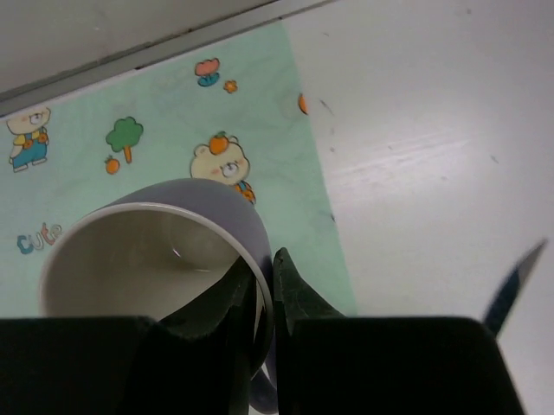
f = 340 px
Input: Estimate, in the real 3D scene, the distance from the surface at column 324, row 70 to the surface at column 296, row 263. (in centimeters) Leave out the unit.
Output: 21.8
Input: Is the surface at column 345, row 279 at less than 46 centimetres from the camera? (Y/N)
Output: Y
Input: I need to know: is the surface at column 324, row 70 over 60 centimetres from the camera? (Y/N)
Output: N
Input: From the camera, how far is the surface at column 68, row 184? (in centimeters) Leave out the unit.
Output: 44.4
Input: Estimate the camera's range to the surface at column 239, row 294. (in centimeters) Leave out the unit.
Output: 9.3
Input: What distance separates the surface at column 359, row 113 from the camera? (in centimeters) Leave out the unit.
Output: 37.3
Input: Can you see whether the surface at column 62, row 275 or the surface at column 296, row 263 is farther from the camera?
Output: surface at column 296, row 263
